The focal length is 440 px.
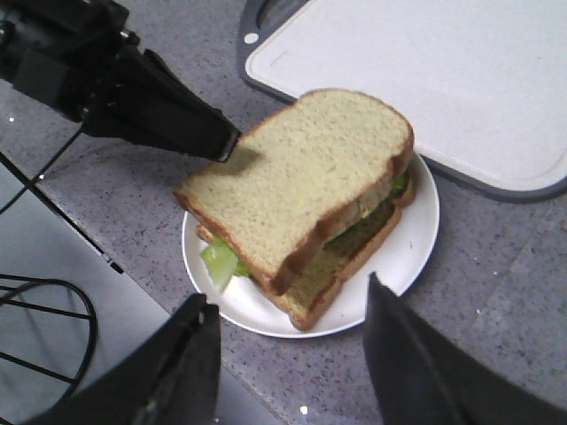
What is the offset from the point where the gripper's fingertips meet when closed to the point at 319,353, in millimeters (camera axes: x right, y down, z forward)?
(21, 62, 156)

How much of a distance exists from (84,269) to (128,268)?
104.4cm

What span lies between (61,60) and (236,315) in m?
0.178

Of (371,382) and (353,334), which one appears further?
(353,334)

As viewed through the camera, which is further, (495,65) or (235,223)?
(495,65)

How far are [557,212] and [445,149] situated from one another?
0.278 feet

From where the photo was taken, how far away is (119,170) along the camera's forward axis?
405 millimetres

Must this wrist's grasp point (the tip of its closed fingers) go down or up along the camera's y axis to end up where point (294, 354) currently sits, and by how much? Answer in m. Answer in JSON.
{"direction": "down", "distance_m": 0.064}

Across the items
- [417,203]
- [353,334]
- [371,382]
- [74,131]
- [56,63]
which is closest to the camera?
[371,382]

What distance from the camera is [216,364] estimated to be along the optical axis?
0.102m

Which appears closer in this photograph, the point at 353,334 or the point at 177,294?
the point at 353,334

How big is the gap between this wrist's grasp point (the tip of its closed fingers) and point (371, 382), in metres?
0.026

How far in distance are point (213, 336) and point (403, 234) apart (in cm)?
22.4

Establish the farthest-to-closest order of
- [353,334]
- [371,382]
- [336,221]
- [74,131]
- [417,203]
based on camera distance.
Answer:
[74,131], [417,203], [353,334], [336,221], [371,382]

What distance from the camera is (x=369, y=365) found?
0.100m

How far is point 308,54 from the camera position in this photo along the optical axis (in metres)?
0.427

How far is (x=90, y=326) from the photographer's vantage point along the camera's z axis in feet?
3.806

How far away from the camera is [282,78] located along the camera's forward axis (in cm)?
41.7

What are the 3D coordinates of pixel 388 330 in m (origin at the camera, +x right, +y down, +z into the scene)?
(0.022, 0.027, 0.091)

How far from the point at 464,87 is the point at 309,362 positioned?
0.815 feet

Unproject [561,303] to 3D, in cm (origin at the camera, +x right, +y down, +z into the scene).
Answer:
(16.4, 5.9, 25.8)

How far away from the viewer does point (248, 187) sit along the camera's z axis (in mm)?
276

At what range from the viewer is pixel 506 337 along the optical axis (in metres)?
0.254

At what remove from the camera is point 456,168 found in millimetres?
315

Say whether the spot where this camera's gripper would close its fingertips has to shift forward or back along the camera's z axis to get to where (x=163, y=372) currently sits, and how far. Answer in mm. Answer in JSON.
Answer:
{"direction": "back", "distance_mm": 40}

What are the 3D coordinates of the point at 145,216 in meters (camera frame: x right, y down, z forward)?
(-0.113, 0.012, 0.367)

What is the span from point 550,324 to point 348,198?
0.137 metres
